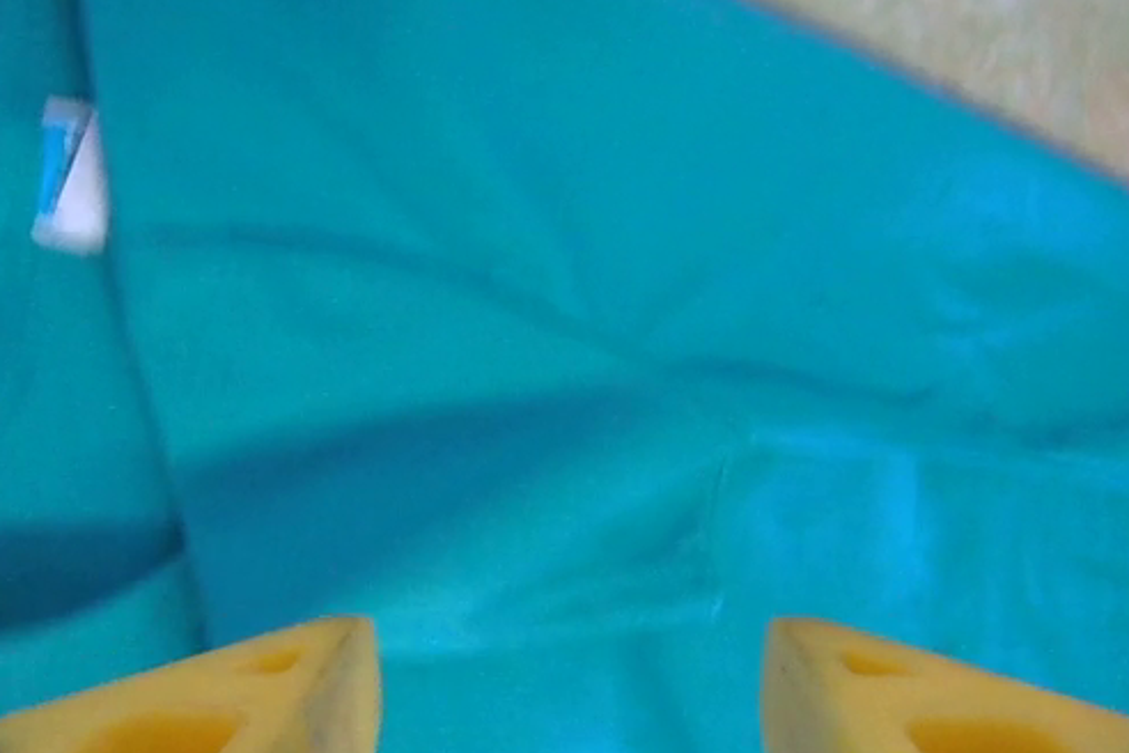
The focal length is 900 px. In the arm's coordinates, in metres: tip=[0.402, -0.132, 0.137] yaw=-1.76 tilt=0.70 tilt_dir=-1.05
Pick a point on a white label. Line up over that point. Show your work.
White label: at (67, 175)
Spot straight below the gripper: (281, 425)
Error right in the picture ≈ -0.040 m
Error up in the picture ≈ 0.050 m
Picture right, in the arm's axes = (cos(yaw), sin(yaw)) = (cos(-1.76), sin(-1.76)) = (-0.188, -0.982)
Picture up, in the arm's axes = (-sin(yaw), cos(yaw)) = (0.982, -0.188)
Move = error right * picture right + error up * picture up = -0.040 * (-0.188, -0.982) + 0.050 * (0.982, -0.188) = (0.057, 0.030) m
Target = tip + move = (0.402, -0.132) + (0.057, 0.030) = (0.459, -0.102) m
Length of the move = sqrt(0.057^2 + 0.030^2) = 0.064 m
Already lined up (within 0.02 m)? 0.064 >= 0.02, so no
